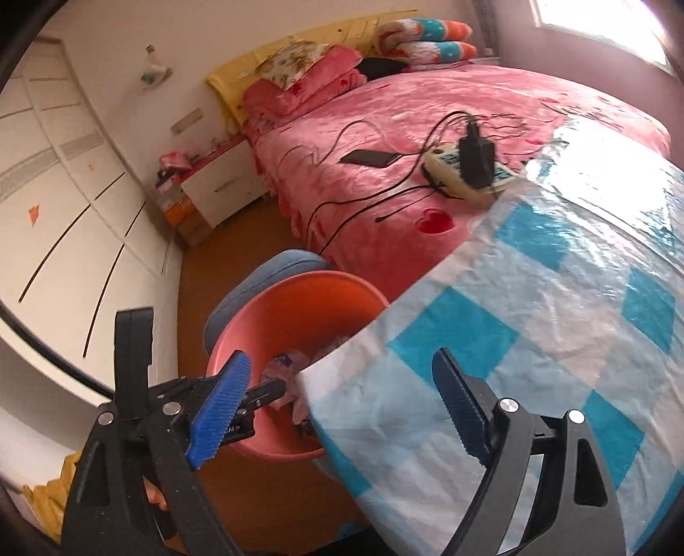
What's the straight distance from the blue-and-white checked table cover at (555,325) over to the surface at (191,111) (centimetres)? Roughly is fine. About 211 cm.
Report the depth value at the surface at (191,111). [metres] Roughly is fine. About 1.33 m.
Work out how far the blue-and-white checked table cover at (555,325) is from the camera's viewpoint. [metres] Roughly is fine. About 0.11 m.
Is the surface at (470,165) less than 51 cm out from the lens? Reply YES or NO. YES.
